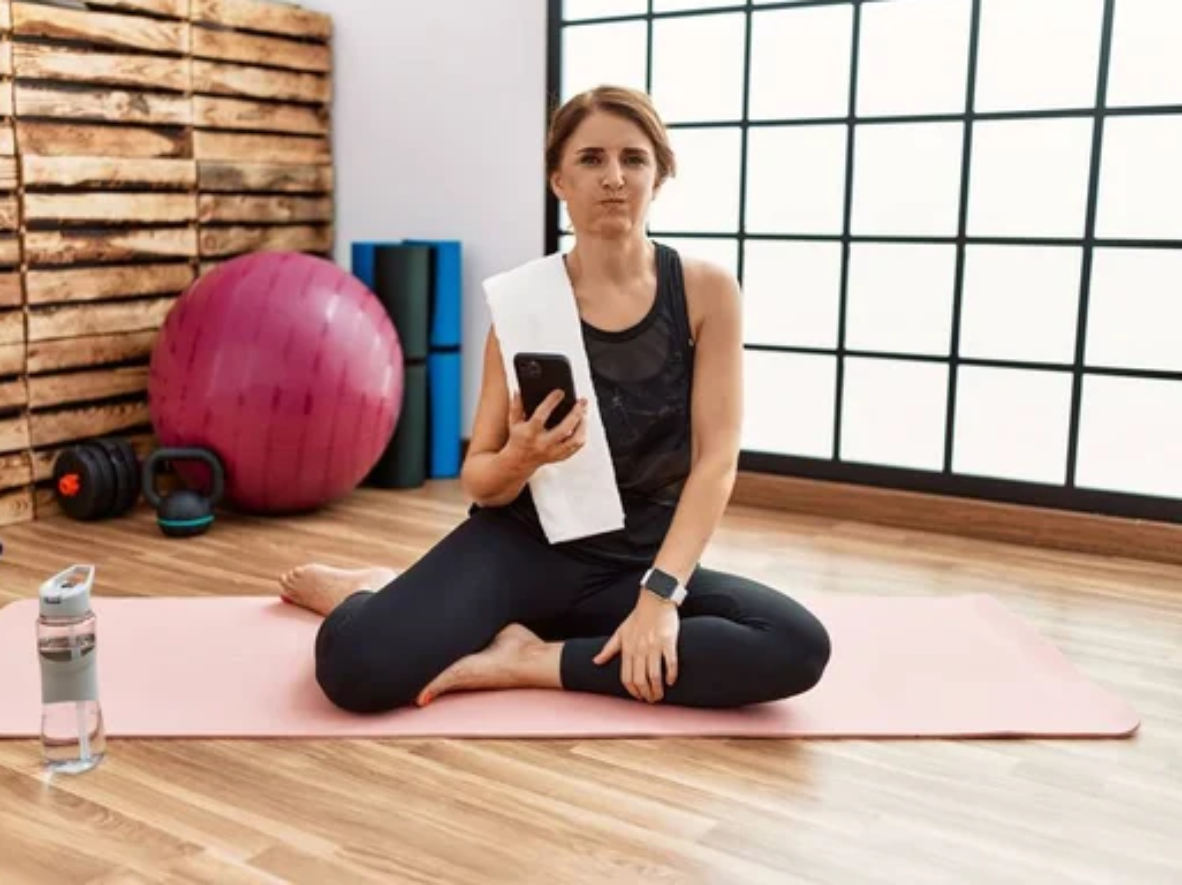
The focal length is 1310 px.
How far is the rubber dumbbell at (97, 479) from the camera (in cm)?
335.5
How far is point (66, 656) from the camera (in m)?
1.811
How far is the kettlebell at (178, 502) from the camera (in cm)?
320.9
